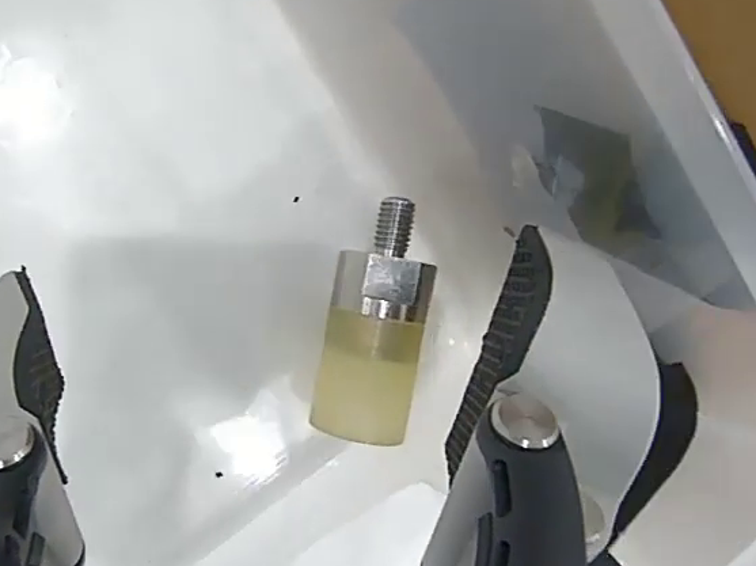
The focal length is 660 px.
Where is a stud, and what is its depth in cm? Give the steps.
Position in the image: (373, 356)
Edges: (354, 441), (400, 200)
Size in the image = √((400 − 354)² + (441 − 200)²) = 245 px
Real size ≈ 6.1 cm
Distance = focal length × real size / size in the image = 660 × 6.1 / 245 = 16.4 cm
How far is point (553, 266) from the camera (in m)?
0.098
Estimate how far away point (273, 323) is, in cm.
17.3
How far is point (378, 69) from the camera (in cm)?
15.2
